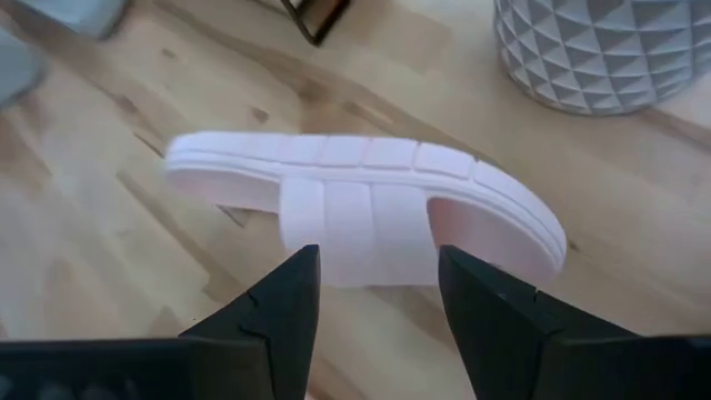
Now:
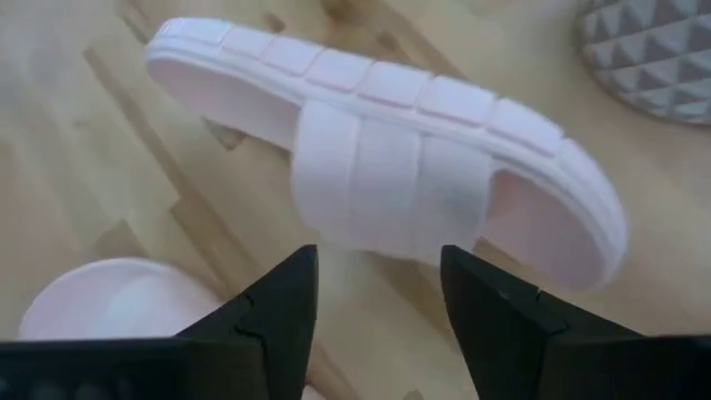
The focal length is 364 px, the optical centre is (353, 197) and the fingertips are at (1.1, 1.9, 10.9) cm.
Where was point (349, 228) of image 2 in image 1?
[338, 269]
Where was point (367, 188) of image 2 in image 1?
[338, 232]
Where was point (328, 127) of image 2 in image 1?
[301, 193]
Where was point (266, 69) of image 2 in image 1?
[250, 161]
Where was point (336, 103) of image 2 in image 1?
[303, 175]
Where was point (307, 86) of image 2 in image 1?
[281, 167]
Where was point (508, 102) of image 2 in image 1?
[428, 145]
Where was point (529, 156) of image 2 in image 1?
[450, 182]
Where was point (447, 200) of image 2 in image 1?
[399, 230]
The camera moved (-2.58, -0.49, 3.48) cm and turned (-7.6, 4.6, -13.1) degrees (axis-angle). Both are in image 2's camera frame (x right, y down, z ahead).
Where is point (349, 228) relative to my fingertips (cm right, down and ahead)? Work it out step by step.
Same point in image 1: (338, 269)
Lens distortion: small
Without the rotation = (338, 269) rotated by (7.6, -4.6, 13.1) degrees = (299, 212)
Shift in x = 299 - 349 = -50 px
Pixels from centre = 299 - 353 = -54 px
Depth = (focal length × move right - pixels from centre × move ahead) / shift = (364 × (-2.58) - (-54) × 3.48) / (-50) = (-939.12 - (-187.92)) / (-50) = -751.2 / (-50) = 15.0 cm
Right of the camera = (x - centre x) × depth / focal length = (349 - 353) × 15.0 / 364 = -0.2 cm
Down from the camera = (y - centre y) × depth / focal length = (228 - 197) × 15.0 / 364 = 1.3 cm
Offset = (right, down, depth) - fingertips = (-0.2, 1.3, 15.0) - (1.1, 1.9, 10.9) = (-1.3, -0.6, 4.1) cm
Between the fingers? no
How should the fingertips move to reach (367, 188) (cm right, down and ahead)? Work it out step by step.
Same point in image 1: (338, 232)
Lens distortion: small
Without the rotation = (338, 232) rotated by (7.6, -4.6, 13.1) degrees = (307, 176)
Shift in x = 307 - 367 = -60 px
Pixels from centre = 307 - 353 = -46 px
Depth = (focal length × move right - pixels from centre × move ahead) / shift = (364 × (-2.58) - (-46) × 3.48) / (-60) = (-939.12 - (-160.08)) / (-60) = -779.04 / (-60) = 13.0 cm
Right of the camera = (x - centre x) × depth / focal length = (367 - 353) × 13.0 / 364 = 0.5 cm
Down from the camera = (y - centre y) × depth / focal length = (188 - 197) × 13.0 / 364 = -0.3 cm
Offset = (right, down, depth) - fingertips = (0.5, -0.3, 13.0) - (1.1, 1.9, 10.9) = (-0.6, -2.2, 2.1) cm
Between the fingers? no
